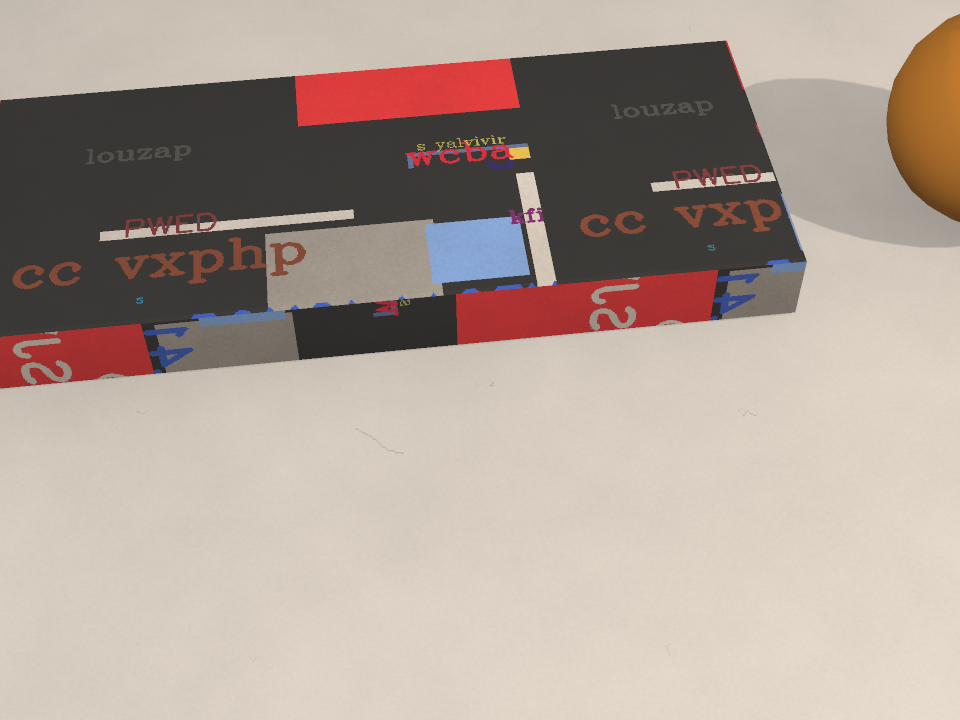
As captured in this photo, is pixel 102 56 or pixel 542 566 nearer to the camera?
pixel 542 566

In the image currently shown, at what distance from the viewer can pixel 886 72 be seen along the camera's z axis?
0.45m

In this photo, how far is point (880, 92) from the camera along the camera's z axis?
44.4 cm

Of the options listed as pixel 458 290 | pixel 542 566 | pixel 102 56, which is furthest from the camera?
pixel 102 56

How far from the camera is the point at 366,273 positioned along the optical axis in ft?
1.21

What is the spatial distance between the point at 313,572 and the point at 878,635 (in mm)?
126

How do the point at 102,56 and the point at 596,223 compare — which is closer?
the point at 596,223

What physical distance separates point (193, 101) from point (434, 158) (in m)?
0.07

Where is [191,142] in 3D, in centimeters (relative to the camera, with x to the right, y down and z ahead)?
(-7.8, -5.9, 40.1)

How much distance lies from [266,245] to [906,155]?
16.8cm

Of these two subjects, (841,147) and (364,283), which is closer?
(364,283)

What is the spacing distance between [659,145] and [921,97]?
0.07 metres

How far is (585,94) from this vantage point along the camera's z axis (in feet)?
1.35

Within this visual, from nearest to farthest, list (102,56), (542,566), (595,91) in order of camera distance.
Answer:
(542,566) → (595,91) → (102,56)

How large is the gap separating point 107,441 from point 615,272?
131 millimetres

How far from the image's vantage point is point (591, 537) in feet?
1.13

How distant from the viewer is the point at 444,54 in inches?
18.00

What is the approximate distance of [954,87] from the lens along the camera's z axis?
14.69 inches

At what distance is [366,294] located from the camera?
1.197ft

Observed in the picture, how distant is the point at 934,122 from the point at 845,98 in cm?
6.8

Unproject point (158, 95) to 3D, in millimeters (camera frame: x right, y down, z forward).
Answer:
(-89, -73, 414)

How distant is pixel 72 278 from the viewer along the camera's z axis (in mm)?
369

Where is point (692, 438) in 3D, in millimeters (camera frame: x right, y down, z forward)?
(52, 19, 361)
